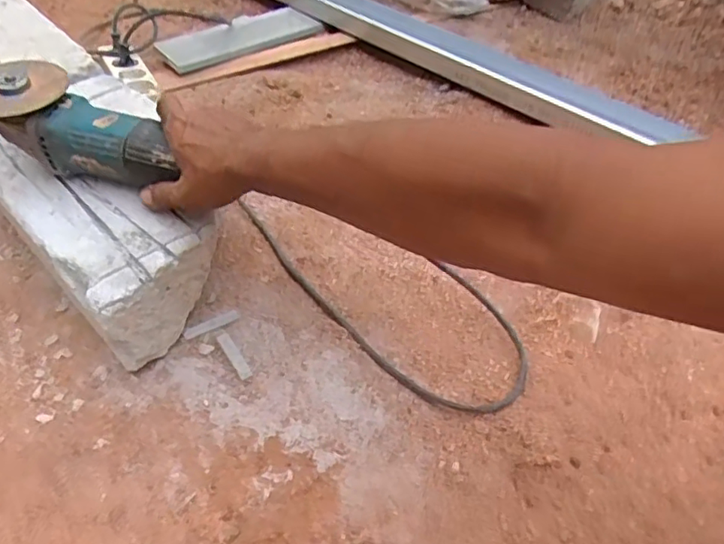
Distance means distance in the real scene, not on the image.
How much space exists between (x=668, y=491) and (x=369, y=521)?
26.0cm

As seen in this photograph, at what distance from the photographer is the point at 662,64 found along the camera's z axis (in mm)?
978

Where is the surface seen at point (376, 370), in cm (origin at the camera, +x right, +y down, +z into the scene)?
(1.4, 9.4, 57.2)

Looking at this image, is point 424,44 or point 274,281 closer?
point 274,281

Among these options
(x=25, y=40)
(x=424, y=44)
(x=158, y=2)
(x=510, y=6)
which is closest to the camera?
(x=25, y=40)

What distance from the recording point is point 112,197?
1.899 feet

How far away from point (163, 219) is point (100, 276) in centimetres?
7.8

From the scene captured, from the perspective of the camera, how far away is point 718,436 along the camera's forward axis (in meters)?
0.545

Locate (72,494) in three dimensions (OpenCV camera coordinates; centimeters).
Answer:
(-23.8, 18.2, 49.1)

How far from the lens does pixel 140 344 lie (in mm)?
538

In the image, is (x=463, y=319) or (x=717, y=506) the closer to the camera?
(x=717, y=506)

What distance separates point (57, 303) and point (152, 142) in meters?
0.216

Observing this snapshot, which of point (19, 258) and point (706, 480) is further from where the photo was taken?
point (19, 258)

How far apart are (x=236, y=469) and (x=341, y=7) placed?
787 mm

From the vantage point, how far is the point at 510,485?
0.506 metres

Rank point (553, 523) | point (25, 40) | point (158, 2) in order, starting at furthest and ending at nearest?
point (158, 2) > point (25, 40) > point (553, 523)

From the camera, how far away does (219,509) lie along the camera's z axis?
1.580 ft

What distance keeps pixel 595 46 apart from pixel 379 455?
82.1 cm

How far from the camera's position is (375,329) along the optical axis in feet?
1.992

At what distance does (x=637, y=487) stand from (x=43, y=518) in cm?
49.2

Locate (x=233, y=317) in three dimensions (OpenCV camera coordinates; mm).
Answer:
(-133, 47, 615)

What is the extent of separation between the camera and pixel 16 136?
56.3 centimetres

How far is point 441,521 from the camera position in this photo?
1.570 feet
